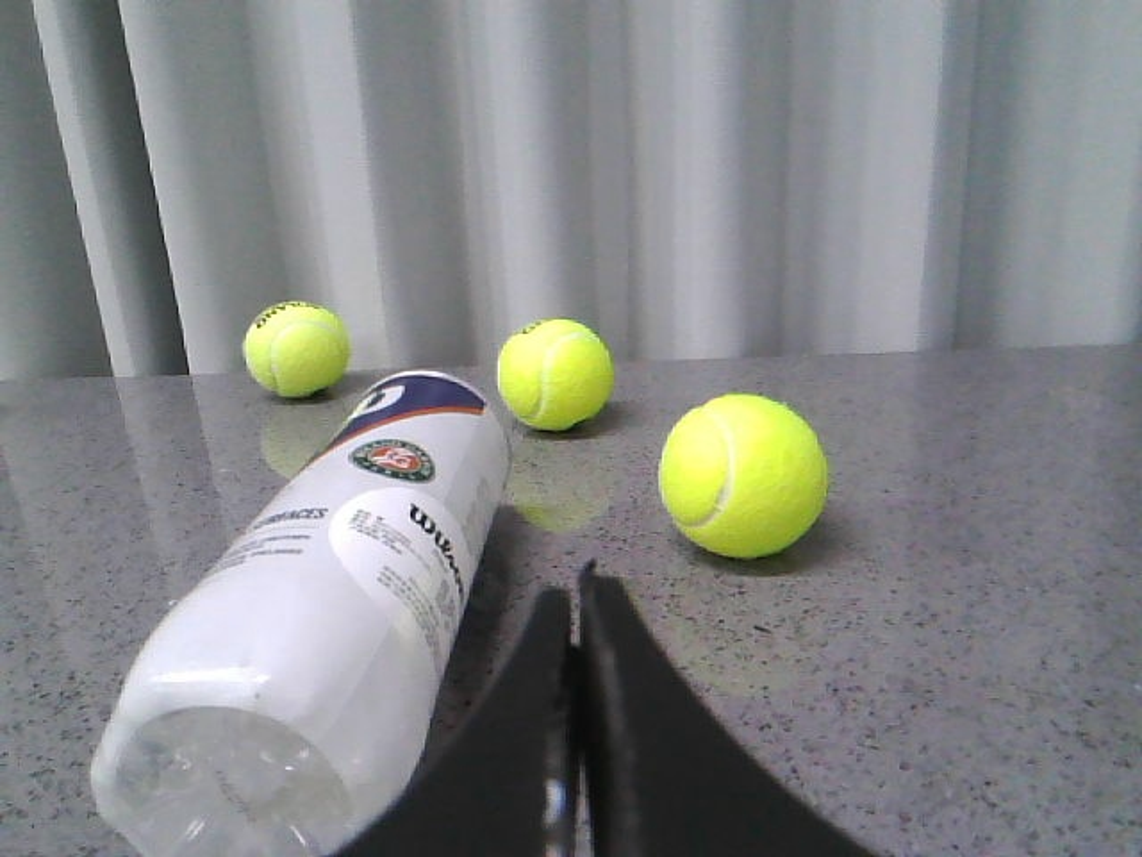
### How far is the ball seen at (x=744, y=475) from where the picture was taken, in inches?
12.9 inches.

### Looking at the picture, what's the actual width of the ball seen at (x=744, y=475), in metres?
0.065 metres.

